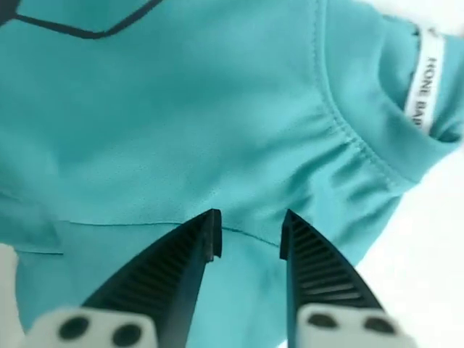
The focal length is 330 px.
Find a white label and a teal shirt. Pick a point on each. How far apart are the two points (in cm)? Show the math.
White label: at (423, 97), depth ≈ 14.2 cm
Teal shirt: at (255, 109), depth ≈ 14.1 cm
Gap across the image ≈ 7.3 cm
Depth gap = 14.2 − 14.1 = 0.1 cm
Straight-line distance = √(gap across the image² + depth gap²) = √(7.3² + 0.1²) = 7.3 cm
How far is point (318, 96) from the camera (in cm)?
14.1
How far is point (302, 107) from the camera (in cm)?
14.2
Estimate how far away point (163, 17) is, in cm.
13.3
